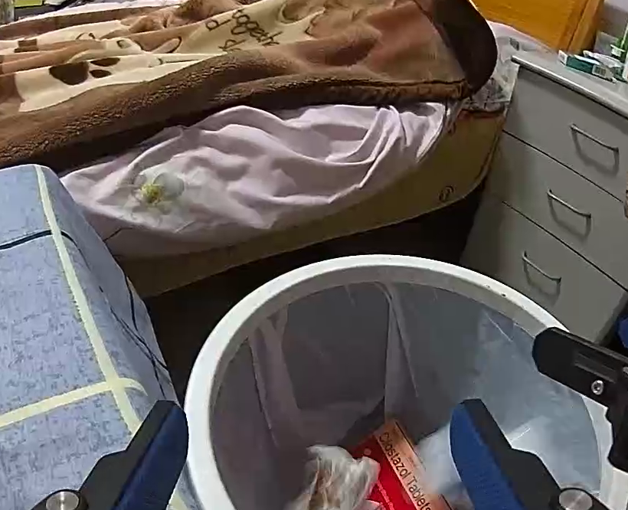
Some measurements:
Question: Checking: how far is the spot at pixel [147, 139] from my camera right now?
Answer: About 55.7 centimeters.

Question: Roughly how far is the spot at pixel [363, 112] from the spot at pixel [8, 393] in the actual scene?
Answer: About 62.2 centimeters.

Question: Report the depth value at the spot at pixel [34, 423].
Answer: About 18.7 centimeters.

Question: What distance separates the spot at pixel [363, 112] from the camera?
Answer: About 69.8 centimeters.

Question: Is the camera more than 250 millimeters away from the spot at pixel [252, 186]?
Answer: Yep.

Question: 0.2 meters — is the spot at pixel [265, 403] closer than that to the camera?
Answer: Nope.

